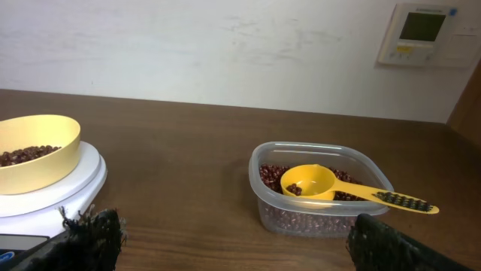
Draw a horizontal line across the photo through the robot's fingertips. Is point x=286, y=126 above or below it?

above

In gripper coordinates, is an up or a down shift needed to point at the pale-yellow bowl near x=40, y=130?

down

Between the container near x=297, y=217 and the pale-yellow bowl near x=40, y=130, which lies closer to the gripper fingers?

the container

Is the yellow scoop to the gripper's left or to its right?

right

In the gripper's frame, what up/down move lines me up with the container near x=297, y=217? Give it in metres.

down: 0.119 metres

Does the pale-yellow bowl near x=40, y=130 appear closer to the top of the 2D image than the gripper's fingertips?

yes

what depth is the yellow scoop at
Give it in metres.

0.314 metres

